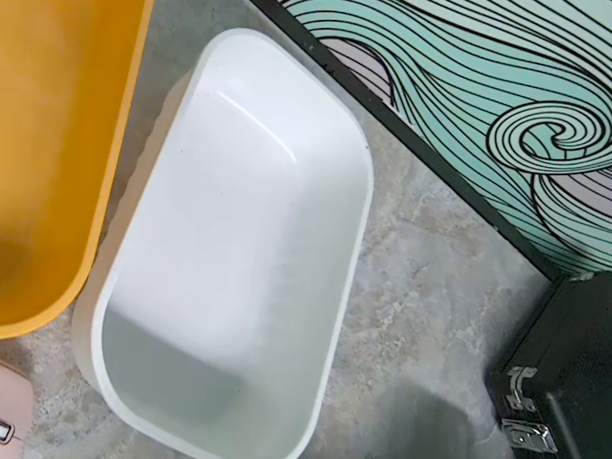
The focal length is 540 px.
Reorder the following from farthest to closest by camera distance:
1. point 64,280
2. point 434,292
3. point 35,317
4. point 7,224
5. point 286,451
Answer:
1. point 434,292
2. point 286,451
3. point 7,224
4. point 64,280
5. point 35,317

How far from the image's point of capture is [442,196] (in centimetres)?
59.0

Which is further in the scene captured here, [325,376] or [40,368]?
[325,376]

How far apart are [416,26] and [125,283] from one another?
13.00 inches

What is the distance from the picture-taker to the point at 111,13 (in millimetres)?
316

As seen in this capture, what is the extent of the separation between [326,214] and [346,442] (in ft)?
0.564

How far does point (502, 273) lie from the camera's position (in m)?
0.646

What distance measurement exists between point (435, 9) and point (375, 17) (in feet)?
0.157

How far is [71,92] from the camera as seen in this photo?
314 millimetres

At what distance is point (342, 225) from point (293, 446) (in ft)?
0.485

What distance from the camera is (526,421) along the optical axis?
0.575m

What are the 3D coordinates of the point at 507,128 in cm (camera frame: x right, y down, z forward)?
(18.7, -9.4, 58.8)

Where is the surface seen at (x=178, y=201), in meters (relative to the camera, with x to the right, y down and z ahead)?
(-0.090, -0.018, 0.368)

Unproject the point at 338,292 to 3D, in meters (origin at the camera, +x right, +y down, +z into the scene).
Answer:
(0.017, 0.039, 0.384)

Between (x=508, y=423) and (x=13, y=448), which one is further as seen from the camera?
(x=508, y=423)

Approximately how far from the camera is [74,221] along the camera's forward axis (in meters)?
0.270

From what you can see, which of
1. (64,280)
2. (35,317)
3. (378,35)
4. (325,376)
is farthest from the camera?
(378,35)

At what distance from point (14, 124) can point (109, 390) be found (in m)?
0.157

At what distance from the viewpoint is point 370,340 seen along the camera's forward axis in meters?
0.490

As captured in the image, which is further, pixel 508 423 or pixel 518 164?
pixel 518 164

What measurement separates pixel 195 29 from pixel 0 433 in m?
0.290

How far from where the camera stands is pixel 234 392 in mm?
385

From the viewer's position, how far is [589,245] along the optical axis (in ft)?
2.409
